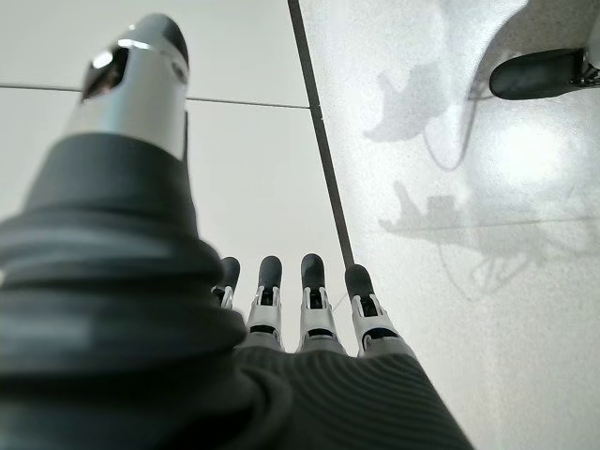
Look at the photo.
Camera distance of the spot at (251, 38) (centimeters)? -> 47.5 cm
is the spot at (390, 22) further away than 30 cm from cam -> yes
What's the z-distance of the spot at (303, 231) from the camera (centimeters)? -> 53.1 cm
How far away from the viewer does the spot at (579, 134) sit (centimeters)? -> 47.4 cm
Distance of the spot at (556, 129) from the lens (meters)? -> 0.486 m
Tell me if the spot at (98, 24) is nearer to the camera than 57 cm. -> yes
